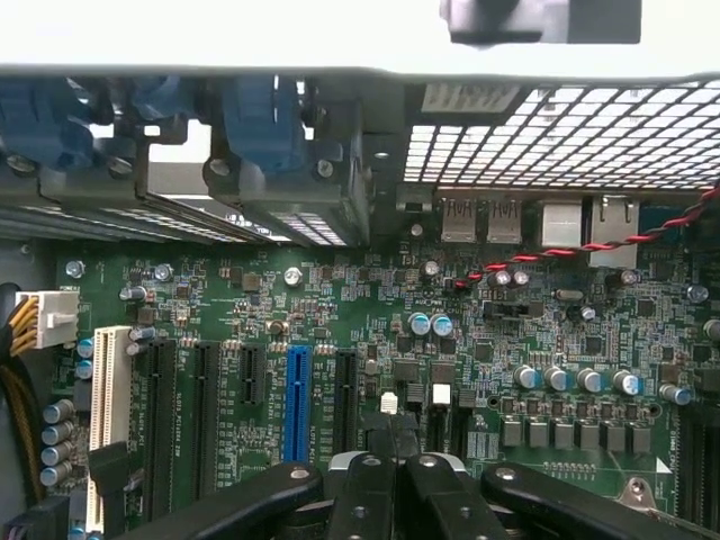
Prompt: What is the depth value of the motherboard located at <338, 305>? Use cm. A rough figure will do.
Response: 19 cm.

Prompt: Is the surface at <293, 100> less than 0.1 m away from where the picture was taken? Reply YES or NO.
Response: YES.

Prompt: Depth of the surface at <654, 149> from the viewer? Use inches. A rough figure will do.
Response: 4 in.

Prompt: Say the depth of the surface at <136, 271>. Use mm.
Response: 198 mm.

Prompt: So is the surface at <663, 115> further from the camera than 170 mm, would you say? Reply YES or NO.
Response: NO.

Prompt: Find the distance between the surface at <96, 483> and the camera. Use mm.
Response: 174 mm.

